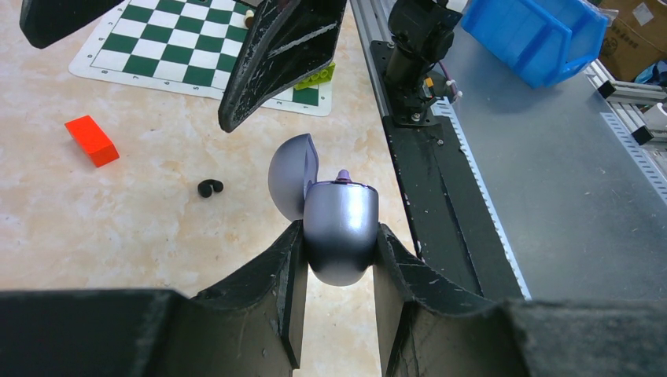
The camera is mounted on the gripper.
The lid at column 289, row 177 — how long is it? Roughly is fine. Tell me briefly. Roughly 3 cm.
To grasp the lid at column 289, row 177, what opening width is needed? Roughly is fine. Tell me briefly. Just about 2 cm.
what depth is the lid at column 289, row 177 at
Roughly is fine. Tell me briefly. Somewhere near 13 cm.
